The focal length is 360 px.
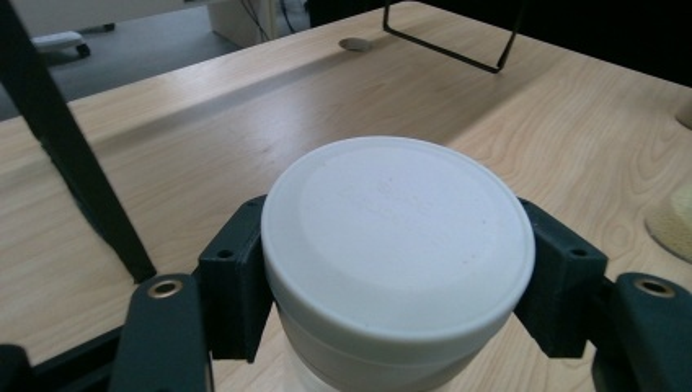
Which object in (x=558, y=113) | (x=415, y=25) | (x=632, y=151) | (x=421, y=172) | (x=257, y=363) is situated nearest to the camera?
(x=421, y=172)

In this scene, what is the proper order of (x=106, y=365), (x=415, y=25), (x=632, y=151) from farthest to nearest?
(x=415, y=25), (x=632, y=151), (x=106, y=365)

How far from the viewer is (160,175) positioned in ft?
1.13

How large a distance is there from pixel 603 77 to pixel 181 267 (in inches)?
25.80

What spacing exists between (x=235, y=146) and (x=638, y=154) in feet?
1.52

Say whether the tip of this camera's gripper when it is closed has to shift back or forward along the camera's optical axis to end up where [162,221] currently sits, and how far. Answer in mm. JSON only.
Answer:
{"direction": "forward", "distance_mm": 189}

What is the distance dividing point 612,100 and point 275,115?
47.9 centimetres

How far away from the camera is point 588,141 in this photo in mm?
428

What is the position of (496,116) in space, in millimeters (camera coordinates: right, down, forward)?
(195, -104, 457)

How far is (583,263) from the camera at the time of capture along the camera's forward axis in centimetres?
7.1

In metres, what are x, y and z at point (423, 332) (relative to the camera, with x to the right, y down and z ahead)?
(0.013, 0.023, 0.060)

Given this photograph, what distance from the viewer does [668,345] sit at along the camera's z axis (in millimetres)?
52

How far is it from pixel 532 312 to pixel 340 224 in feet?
0.16

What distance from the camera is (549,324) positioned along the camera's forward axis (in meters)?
0.08

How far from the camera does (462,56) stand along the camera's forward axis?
0.59m

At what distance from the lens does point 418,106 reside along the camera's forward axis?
0.47m

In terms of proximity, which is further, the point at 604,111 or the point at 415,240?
the point at 604,111

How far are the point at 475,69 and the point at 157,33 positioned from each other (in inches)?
84.30

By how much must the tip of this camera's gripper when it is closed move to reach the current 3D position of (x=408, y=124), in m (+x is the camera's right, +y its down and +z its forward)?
(0.067, -0.095, 0.319)

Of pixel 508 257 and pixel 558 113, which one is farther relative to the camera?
pixel 558 113

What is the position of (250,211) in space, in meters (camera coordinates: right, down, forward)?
(-0.025, 0.004, 0.094)

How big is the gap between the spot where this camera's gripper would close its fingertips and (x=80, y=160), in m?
0.11

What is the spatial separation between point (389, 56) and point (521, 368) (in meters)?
0.49

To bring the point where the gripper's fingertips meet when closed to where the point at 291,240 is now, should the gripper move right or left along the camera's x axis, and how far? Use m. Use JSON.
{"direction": "left", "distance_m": 0.021}

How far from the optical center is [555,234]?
0.264 feet

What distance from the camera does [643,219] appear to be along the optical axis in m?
0.34
